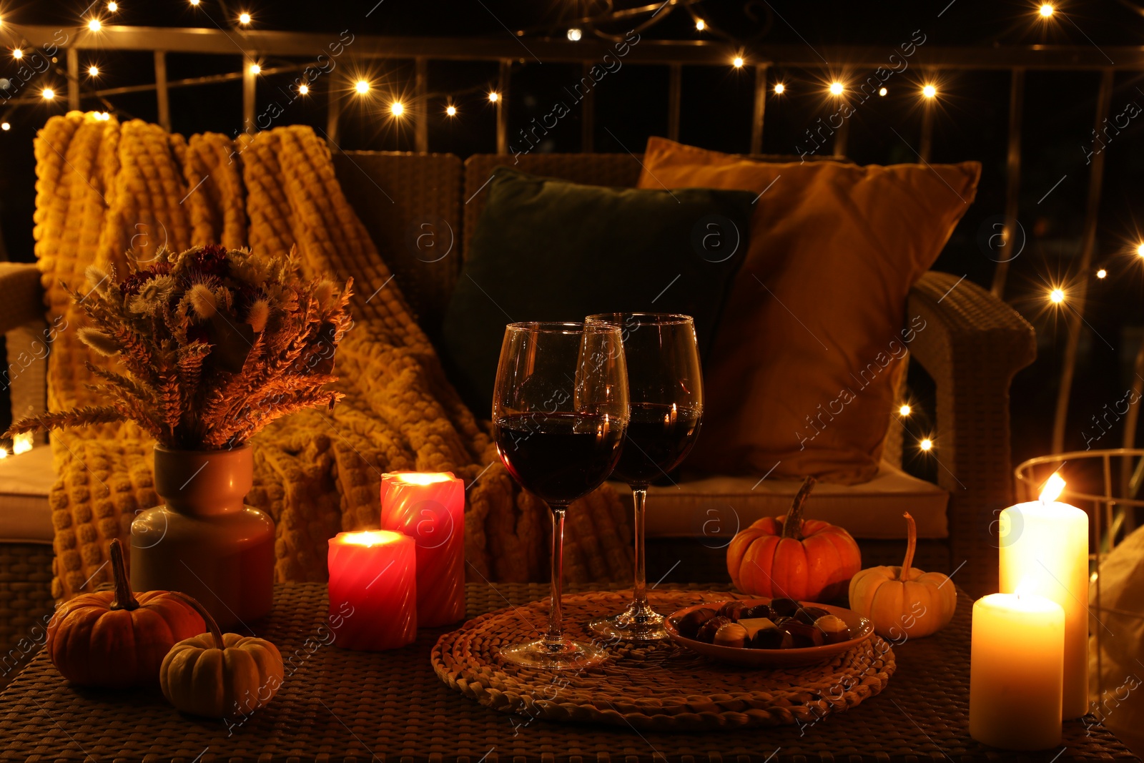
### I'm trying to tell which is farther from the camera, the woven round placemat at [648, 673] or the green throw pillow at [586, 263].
My answer is the green throw pillow.

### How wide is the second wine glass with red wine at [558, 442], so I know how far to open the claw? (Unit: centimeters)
My estimate is 8.9 centimeters.

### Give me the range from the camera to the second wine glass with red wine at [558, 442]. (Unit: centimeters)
Depth: 113.4 centimeters.

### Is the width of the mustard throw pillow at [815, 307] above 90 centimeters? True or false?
false

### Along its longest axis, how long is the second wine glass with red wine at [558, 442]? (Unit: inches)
around 9.7 inches

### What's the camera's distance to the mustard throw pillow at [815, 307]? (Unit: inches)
Close to 73.0 inches.

